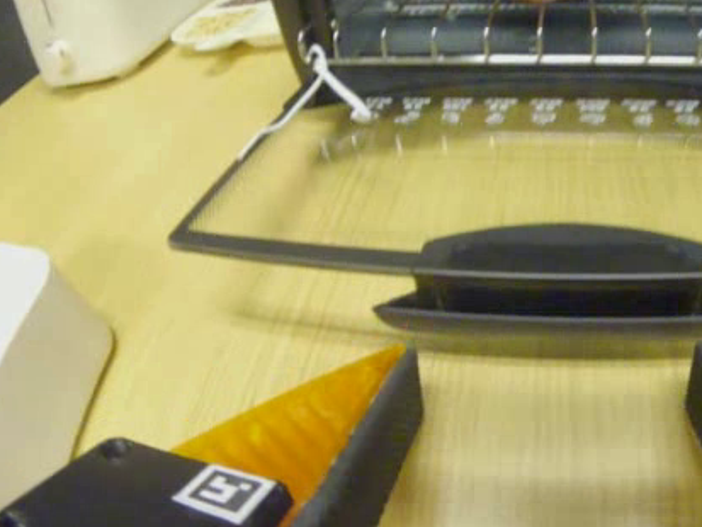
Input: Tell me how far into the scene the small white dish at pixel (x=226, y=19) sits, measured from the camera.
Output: 40.8 cm
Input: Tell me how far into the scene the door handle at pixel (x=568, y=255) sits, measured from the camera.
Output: 14.0 cm
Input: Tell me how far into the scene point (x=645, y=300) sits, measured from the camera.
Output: 13.7 cm
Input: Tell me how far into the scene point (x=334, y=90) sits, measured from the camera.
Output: 25.9 cm
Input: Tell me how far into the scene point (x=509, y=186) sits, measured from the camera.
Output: 22.2 cm
